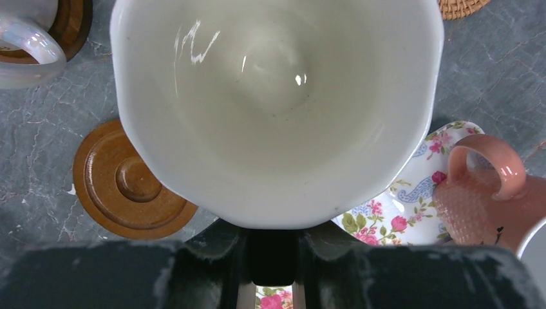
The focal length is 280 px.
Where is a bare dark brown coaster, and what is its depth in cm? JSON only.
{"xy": [131, 205], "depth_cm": 24.2}
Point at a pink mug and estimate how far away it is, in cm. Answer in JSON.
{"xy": [490, 201], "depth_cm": 17.7}
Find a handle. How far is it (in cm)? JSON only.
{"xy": [490, 146], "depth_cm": 16.4}
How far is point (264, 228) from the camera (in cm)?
8.7
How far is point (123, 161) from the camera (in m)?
0.233
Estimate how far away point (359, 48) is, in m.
0.087
